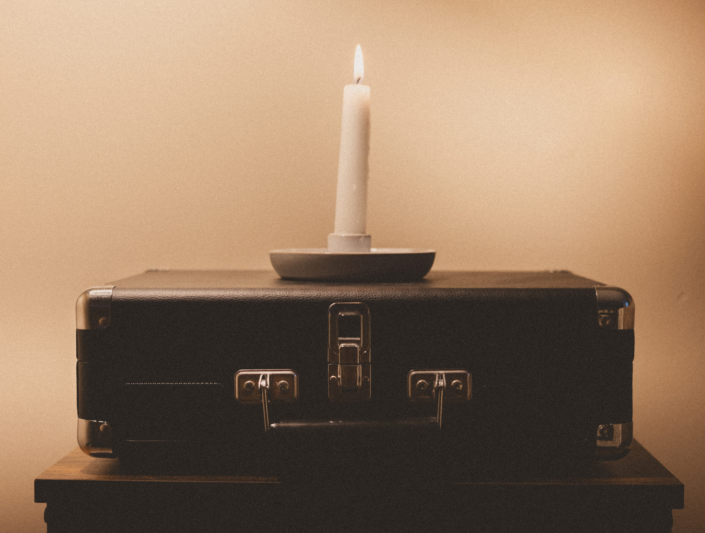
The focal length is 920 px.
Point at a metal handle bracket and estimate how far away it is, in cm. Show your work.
Pixel: (266, 388)
Opposite edges: (235, 389), (298, 388)
Span in the image = sqrt((298 - 235)**2 + (389 - 388)**2) = 63 px
Physical span ~ 4.0 cm
Distance from the camera = focal length * physical span / span in the image = 920 * 4.0 / 63 = 58.4 cm
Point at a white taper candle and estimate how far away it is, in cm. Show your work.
Pixel: (353, 167)
Opposite edges: (349, 250), (359, 44)
Span in the image = sqrt((359 - 349)**2 + (250 - 44)**2) = 206 px
Physical span ~ 14.5 cm
Distance from the camera = focal length * physical span / span in the image = 920 * 14.5 / 206 = 64.8 cm
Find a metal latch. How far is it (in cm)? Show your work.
Pixel: (348, 352)
Opposite edges: (348, 302), (349, 401)
Span in the image = sqrt((349 - 348)**2 + (401 - 302)**2) = 99 px
Physical span ~ 6.3 cm
Distance from the camera = focal length * physical span / span in the image = 920 * 6.3 / 99 = 58.5 cm
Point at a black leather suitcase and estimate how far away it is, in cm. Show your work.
Pixel: (356, 368)
Opposite edges: (77, 368), (631, 372)
Span in the image = sqrt((631 - 77)**2 + (372 - 368)**2) = 554 px
Physical span ~ 35.4 cm
Distance from the camera = focal length * physical span / span in the image = 920 * 35.4 / 554 = 58.8 cm
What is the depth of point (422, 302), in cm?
58.7
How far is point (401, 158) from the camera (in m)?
0.796
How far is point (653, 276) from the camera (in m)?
0.797
